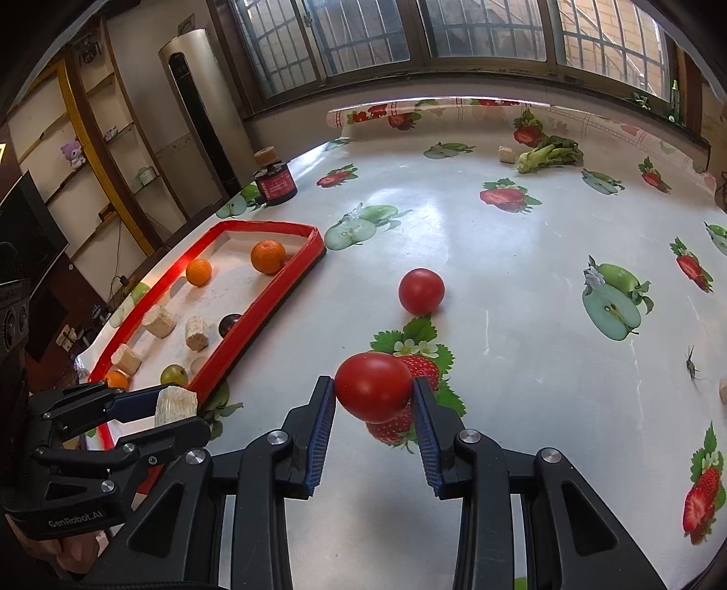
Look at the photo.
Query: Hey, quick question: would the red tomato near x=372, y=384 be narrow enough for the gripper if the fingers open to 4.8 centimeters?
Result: yes
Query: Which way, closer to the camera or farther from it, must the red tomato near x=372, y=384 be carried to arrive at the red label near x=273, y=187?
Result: farther
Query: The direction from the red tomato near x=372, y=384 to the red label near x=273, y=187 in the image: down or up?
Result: up
